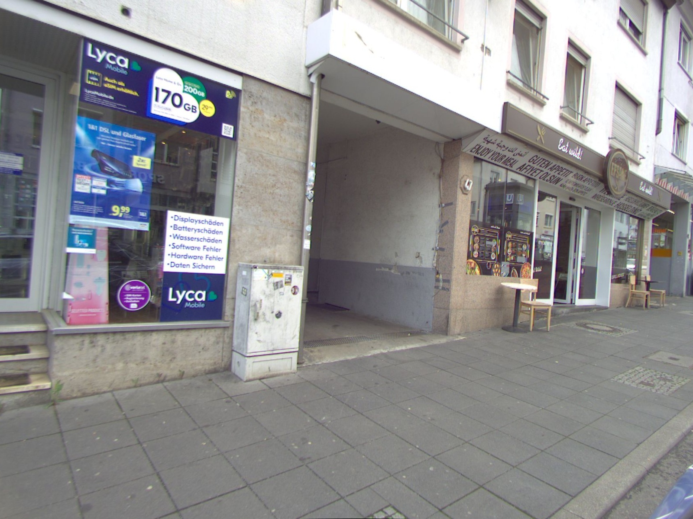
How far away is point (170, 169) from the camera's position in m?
7.81

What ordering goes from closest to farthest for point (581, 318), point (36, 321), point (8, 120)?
point (36, 321) → point (8, 120) → point (581, 318)

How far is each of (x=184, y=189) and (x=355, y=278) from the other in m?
3.52

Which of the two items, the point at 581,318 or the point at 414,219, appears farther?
the point at 581,318

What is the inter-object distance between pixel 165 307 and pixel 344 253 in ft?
16.5

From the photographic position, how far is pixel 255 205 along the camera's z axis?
14.7 ft

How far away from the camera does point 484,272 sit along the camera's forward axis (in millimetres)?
7185

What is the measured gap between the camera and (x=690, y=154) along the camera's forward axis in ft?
48.5

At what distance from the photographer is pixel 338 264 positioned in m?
8.91

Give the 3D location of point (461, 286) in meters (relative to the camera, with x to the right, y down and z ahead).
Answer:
(1.83, 0.41, 6.77)

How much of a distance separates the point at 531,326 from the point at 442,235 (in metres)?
2.30

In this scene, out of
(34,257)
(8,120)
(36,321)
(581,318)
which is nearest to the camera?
(36,321)

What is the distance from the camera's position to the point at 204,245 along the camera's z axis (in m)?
4.23

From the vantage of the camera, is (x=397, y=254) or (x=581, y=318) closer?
(x=397, y=254)

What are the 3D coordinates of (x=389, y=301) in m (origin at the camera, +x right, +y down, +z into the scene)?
(0.77, 0.72, 7.66)

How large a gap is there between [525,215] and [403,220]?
8.73 ft

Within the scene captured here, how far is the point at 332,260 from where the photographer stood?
9.05 metres

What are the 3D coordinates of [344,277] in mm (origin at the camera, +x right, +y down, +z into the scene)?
(-39, 355, 8685)

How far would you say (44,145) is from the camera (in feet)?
13.6

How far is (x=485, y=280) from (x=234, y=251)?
446 cm

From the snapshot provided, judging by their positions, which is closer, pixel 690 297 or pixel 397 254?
pixel 397 254

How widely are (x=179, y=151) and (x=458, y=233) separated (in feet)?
15.5

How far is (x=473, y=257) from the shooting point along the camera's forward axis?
696cm
